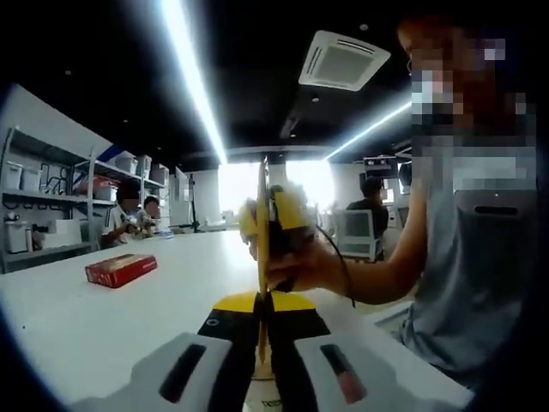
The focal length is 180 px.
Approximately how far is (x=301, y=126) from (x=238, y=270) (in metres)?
3.834

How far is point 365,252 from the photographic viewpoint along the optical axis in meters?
1.655

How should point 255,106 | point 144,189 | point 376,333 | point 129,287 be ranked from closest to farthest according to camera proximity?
1. point 376,333
2. point 129,287
3. point 255,106
4. point 144,189

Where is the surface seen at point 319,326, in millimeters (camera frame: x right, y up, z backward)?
(23, -56, -70)

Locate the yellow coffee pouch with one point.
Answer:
[262,223]

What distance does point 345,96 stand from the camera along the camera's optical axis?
8.183 feet

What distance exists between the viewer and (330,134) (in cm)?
404.3

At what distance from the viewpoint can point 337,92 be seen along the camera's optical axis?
2413 millimetres

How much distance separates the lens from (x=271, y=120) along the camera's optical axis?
3.441 m

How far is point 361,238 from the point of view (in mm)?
1687

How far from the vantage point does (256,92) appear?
2479 mm

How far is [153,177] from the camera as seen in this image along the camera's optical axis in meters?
3.852

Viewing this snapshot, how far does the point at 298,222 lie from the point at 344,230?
1.902m

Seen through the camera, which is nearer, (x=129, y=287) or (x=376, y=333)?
(x=376, y=333)

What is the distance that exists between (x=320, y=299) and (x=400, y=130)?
15.309 feet

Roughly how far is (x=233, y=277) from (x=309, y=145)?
4.549m

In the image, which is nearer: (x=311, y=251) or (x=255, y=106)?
(x=311, y=251)

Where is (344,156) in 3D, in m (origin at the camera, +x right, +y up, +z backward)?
(2.217, 1.573, -5.024)

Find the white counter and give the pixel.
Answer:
(103, 318)
